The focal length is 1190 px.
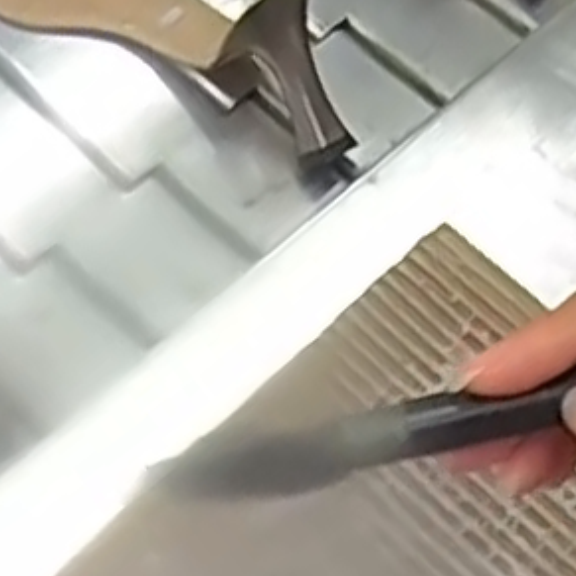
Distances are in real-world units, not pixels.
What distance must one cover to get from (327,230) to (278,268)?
27mm

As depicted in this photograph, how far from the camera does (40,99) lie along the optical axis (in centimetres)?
59.7

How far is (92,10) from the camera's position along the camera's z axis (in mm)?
612

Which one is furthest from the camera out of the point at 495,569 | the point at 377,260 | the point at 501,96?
the point at 501,96

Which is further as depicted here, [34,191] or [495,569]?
[34,191]

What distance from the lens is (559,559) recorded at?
17.68 inches

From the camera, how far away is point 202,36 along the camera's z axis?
0.608 metres

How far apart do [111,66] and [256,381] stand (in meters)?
0.211

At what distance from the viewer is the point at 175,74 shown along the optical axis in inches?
23.68

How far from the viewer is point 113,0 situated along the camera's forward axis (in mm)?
614

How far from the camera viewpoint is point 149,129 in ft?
1.944

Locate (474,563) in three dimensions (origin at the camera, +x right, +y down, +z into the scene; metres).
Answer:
(0.070, 0.103, 0.447)

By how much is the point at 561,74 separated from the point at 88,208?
226mm

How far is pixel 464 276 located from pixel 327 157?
105 mm

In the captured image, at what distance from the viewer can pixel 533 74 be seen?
56.5 centimetres

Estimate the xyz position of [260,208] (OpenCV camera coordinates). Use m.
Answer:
(-0.014, -0.037, 0.576)

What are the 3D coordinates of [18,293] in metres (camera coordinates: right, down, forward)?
(-0.125, 0.002, 0.552)

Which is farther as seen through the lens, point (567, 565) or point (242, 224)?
point (242, 224)

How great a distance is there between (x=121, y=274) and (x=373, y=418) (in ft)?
0.987

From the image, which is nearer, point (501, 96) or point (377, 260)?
point (377, 260)

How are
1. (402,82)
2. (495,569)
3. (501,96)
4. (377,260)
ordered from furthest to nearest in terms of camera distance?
(402,82) → (501,96) → (377,260) → (495,569)

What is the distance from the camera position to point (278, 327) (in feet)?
1.610

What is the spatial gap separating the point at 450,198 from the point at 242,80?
0.132 meters
